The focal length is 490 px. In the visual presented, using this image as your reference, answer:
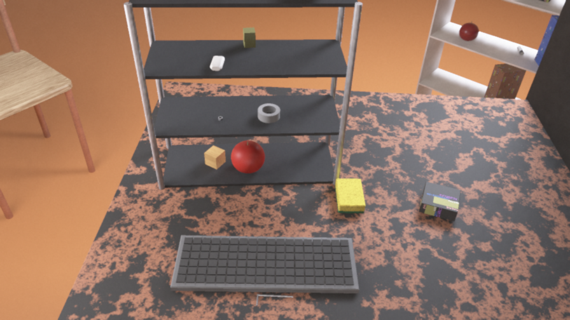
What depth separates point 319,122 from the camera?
3.635ft

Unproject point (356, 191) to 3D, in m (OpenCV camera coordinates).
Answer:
(0.164, 0.072, 1.124)

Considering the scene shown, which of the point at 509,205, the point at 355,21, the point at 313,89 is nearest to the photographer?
the point at 355,21

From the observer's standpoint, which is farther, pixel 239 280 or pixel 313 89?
pixel 313 89

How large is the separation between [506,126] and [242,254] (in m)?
0.855

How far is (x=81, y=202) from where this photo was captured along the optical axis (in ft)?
6.785

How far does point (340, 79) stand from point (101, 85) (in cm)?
136.5

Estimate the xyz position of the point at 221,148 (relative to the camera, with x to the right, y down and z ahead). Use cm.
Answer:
(-16.2, -2.9, 125.8)

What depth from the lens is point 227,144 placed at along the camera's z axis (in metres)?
1.273

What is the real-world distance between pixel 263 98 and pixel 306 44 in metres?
0.175

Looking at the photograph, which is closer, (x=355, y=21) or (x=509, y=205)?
(x=355, y=21)

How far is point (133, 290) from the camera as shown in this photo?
0.936 meters

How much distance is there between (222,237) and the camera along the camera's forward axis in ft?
3.357

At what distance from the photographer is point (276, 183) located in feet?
3.833

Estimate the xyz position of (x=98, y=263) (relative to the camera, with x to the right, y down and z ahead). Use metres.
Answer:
(-0.373, 0.207, 0.982)

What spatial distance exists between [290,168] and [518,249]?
0.536m

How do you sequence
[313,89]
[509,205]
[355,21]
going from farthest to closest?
[313,89] > [509,205] > [355,21]

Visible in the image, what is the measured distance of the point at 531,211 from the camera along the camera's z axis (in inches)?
44.34

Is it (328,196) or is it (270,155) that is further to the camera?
(270,155)

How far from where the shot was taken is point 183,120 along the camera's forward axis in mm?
1098

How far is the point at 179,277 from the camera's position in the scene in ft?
3.089

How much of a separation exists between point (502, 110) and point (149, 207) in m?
1.030

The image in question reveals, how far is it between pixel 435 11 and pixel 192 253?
136.5 cm
